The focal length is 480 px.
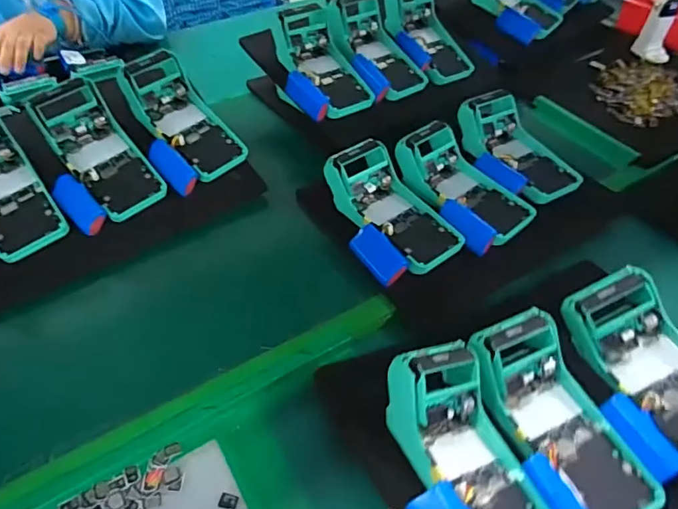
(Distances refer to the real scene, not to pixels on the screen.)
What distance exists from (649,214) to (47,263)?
0.71 meters

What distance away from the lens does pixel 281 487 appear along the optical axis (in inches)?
15.55

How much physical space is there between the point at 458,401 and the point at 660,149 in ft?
1.78

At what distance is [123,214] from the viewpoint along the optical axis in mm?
537

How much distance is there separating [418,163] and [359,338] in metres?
0.23

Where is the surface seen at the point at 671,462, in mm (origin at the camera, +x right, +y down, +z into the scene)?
(258, 162, 384)

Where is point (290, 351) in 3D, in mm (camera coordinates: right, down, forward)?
(-47, 94, 464)

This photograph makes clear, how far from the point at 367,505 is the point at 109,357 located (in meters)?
0.31

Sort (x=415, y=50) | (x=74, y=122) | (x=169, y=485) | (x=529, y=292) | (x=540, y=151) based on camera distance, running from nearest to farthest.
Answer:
1. (x=169, y=485)
2. (x=529, y=292)
3. (x=74, y=122)
4. (x=540, y=151)
5. (x=415, y=50)

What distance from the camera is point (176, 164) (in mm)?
563

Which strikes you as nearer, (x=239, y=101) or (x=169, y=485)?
(x=169, y=485)

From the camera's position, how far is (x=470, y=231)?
21.28 inches

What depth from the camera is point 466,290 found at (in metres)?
0.51

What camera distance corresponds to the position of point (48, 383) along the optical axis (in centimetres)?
46.4

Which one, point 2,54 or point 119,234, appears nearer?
point 119,234

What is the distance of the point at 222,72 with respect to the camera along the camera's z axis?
2.739 feet

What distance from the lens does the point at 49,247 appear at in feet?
1.66

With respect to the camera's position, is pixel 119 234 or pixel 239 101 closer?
pixel 119 234

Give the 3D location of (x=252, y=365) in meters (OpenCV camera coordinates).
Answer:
(-0.082, 0.105, 0.454)

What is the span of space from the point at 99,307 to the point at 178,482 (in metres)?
0.22

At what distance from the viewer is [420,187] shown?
22.76 inches

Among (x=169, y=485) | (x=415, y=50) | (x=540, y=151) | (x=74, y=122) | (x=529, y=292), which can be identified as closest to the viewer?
(x=169, y=485)

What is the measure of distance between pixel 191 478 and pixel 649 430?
37.7 cm
